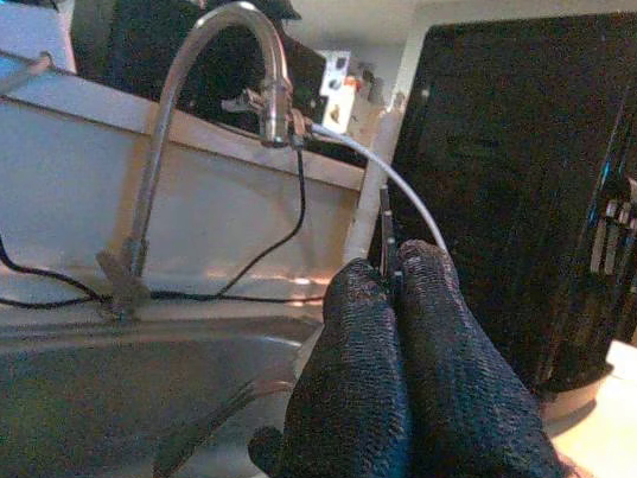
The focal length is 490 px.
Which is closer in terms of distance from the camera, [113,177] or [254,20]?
[254,20]

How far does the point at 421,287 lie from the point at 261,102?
34.3 centimetres

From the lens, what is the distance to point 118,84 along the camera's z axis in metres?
0.541

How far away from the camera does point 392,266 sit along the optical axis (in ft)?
0.303

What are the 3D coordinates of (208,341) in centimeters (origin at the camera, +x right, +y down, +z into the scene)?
(-12.8, 11.9, 56.2)

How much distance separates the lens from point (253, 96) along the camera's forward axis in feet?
1.291

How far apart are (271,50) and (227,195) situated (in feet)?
0.888

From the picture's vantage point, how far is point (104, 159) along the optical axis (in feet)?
1.707

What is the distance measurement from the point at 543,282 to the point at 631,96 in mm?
207

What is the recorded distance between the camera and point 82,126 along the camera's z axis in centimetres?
49.7

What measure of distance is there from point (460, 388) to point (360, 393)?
0.013 meters

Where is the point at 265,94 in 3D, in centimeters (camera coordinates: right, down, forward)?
(-4.4, -11.8, 39.8)

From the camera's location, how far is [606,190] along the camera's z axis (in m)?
0.485

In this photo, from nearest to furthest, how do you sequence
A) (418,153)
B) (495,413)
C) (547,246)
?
1. (495,413)
2. (547,246)
3. (418,153)

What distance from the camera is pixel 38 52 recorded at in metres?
0.433

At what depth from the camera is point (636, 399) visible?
0.712 meters

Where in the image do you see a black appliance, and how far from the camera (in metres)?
(541,176), 0.509 metres

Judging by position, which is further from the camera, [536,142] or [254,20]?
[536,142]
